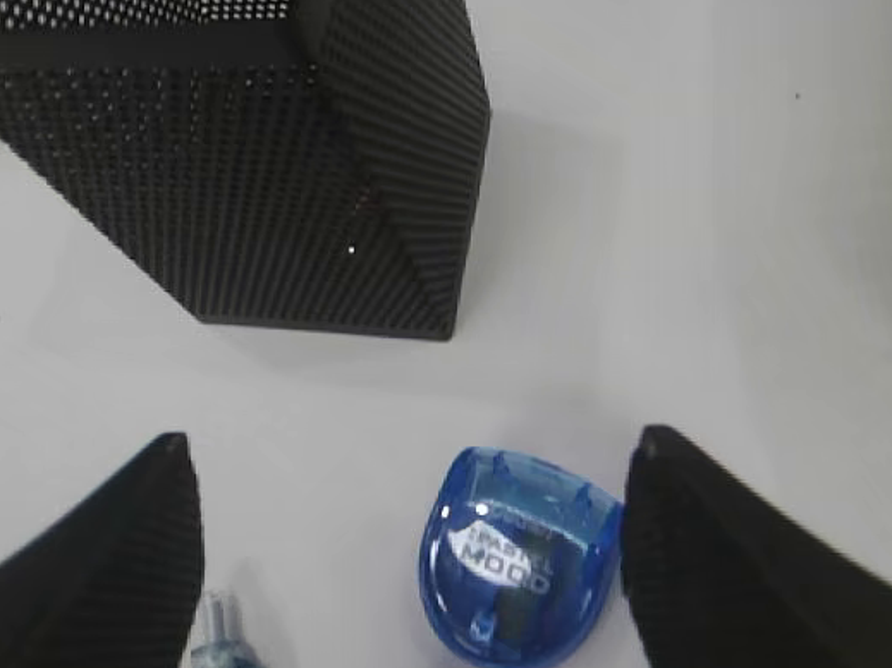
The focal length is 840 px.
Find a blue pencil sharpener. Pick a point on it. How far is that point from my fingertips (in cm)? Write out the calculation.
Where the fingertips would meet: at (405, 453), depth ≈ 12.1 cm
Blue pencil sharpener: at (523, 582), depth ≈ 16.3 cm
Ahead = object depth - fingertip depth = 16.3 - 12.1 = 4.2 cm
Right of the fingertips ≈ 2.2 cm
Down from the fingertips ≈ 3.4 cm
Total distance = √(ahead² + right² + down²) = √(4.2² + 2.2² + 3.4²) = 5.8 cm
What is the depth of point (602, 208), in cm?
21.4
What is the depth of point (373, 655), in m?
0.179
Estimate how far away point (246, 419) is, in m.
0.212
